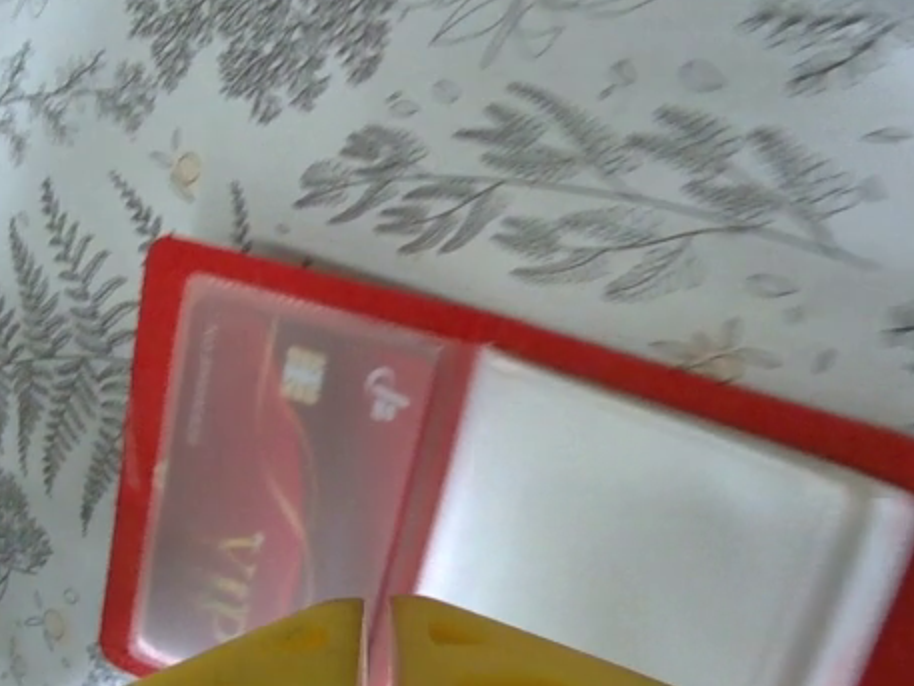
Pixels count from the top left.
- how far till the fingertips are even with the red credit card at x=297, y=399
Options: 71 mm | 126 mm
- 71 mm
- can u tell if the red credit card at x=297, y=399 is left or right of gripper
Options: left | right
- left
